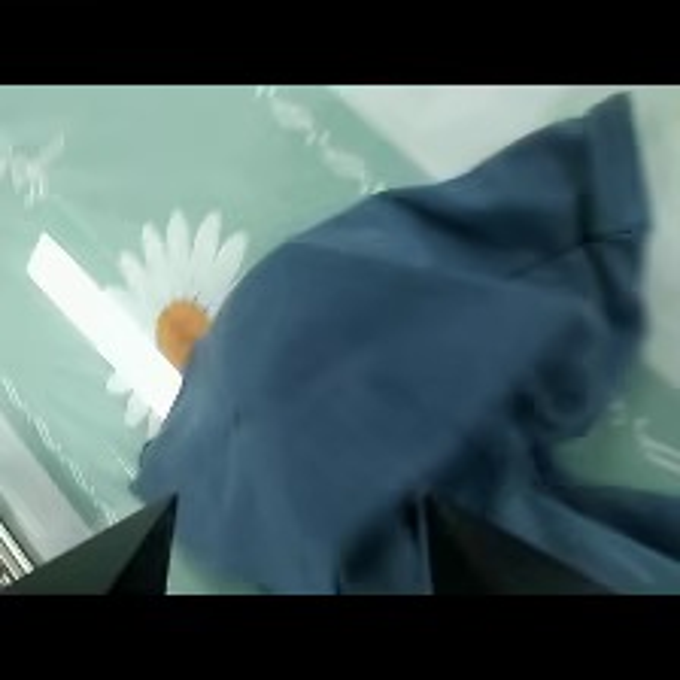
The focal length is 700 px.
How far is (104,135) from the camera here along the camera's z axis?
37.6 cm

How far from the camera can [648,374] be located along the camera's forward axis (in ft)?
0.82

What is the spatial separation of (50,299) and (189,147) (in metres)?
0.13

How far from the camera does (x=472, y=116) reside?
275 millimetres

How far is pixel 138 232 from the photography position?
0.37m

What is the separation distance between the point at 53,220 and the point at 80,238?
2.4 centimetres

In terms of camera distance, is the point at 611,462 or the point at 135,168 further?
the point at 135,168

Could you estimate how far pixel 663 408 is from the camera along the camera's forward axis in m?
0.25

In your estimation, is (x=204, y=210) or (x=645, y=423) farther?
(x=204, y=210)

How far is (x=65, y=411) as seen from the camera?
0.42 meters

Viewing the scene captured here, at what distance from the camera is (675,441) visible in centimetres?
25.0

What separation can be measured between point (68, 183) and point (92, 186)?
18 mm

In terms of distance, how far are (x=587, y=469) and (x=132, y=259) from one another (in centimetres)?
25.0

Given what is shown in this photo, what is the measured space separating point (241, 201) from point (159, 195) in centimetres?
5.3

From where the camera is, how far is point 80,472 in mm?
424

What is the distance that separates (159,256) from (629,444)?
0.792 ft

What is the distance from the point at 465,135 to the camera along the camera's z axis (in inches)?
10.89

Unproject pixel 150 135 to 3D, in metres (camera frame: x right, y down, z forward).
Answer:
(-0.075, -0.126, 0.360)

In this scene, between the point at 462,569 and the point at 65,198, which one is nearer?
the point at 462,569

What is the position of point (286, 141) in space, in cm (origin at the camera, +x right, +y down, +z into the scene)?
(-0.4, -10.9, 31.9)

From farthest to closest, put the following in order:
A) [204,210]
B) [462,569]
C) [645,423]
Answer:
[204,210]
[645,423]
[462,569]

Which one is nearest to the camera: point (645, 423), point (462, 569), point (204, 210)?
point (462, 569)

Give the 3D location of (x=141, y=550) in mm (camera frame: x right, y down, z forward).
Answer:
(-35, 40, 160)
